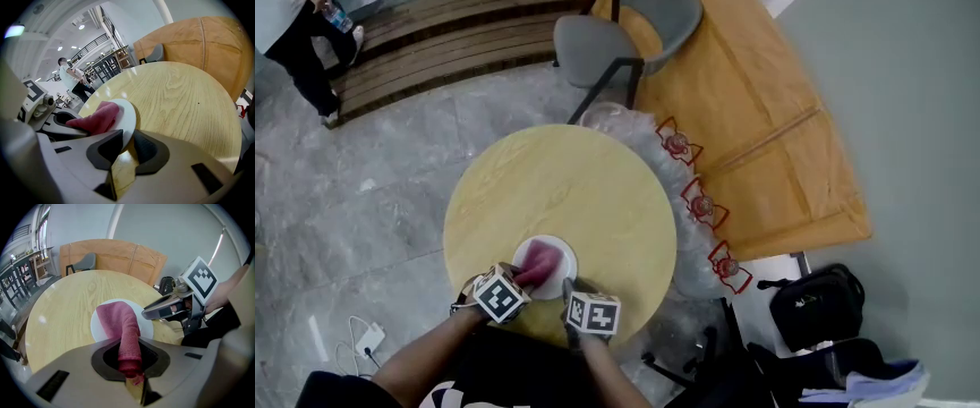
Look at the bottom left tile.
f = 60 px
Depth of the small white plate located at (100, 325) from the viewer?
12.2 centimeters
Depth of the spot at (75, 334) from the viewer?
9.6 centimeters
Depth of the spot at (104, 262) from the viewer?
74.8 centimeters
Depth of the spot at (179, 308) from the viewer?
10.9 centimeters
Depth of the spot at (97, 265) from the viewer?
78.9 centimeters
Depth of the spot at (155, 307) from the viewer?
14.0 centimeters
